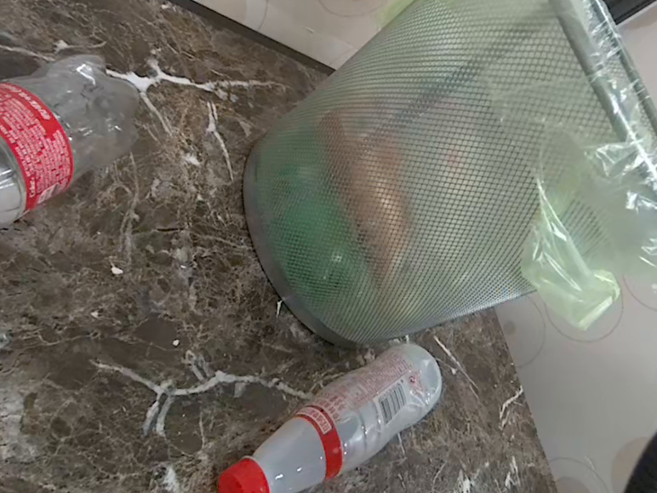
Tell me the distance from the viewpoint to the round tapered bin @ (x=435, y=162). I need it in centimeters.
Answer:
Around 35.6 centimeters
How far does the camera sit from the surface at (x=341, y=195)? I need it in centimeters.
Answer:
Around 40.6 centimeters
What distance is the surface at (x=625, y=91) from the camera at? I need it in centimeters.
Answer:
Around 27.8 centimeters
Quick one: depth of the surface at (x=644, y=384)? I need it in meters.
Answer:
Around 0.710 meters
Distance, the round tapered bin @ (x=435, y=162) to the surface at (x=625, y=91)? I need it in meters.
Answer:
Around 0.116 meters
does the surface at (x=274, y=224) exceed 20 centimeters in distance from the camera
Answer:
Yes
